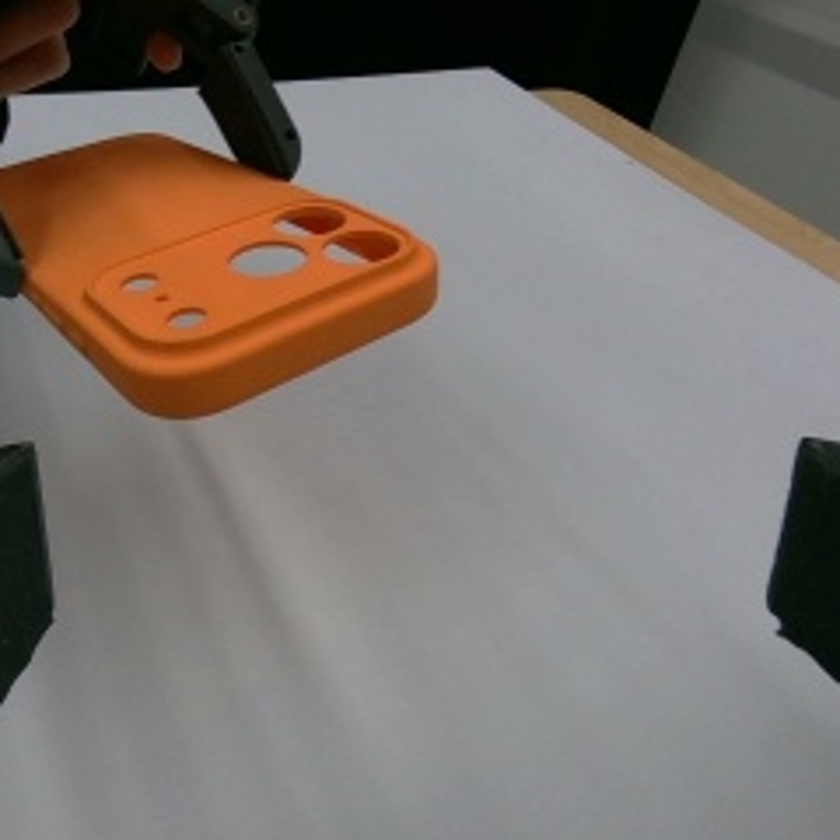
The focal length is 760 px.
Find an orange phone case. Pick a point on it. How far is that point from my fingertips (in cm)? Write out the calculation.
Where the fingertips would meet: pixel (401, 463), depth: about 11.2 cm
Orange phone case: pixel (211, 274), depth: about 16.0 cm
Ahead = object depth - fingertip depth = 16.0 - 11.2 = 4.8 cm
Right of the fingertips: about -3.6 cm
Down from the fingertips: about -3.7 cm
Total distance = sqrt(ahead^2 + right^2 + down^2) = sqrt(4.8^2 + (-3.6)^2 + (-3.7)^2) = 7.0 cm
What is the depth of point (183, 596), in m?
0.240
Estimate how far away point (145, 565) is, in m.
0.248
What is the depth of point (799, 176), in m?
1.418
